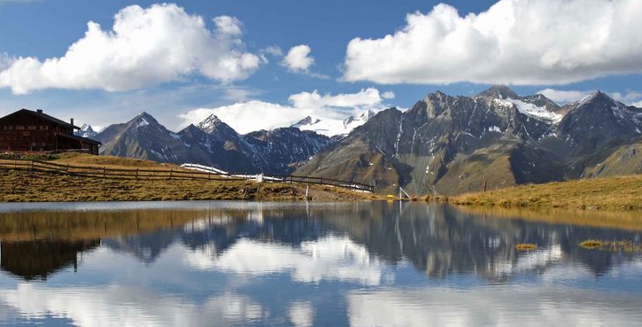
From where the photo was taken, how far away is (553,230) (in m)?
46.4

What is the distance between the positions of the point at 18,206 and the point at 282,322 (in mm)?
72543

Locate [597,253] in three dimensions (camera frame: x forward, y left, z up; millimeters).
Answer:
(32446, -15213, -4974)

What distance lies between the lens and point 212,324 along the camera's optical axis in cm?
1770

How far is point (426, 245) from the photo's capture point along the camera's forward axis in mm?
37259

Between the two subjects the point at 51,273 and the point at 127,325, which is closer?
the point at 127,325

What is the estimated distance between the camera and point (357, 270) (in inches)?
1093

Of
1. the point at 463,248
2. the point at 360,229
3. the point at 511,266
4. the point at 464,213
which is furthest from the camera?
the point at 464,213

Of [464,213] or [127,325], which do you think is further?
[464,213]

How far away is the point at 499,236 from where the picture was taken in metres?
43.0

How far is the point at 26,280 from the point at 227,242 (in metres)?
15.4

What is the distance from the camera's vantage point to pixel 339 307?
19.8 metres

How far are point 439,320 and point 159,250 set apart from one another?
21240 mm

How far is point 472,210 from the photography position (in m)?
78.5

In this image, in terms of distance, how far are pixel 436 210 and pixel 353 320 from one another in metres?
62.1

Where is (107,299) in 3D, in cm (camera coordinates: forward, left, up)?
(2112, 745, -478)

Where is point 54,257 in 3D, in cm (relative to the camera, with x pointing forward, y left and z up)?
(3142, 1377, -488)

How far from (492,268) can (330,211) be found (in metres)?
48.3

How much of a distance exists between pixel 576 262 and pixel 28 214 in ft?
186

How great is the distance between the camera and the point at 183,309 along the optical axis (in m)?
19.6

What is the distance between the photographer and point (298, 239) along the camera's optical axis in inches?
1630

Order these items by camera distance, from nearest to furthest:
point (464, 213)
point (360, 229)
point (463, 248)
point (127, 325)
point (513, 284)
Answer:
1. point (127, 325)
2. point (513, 284)
3. point (463, 248)
4. point (360, 229)
5. point (464, 213)

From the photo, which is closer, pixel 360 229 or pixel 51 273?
pixel 51 273
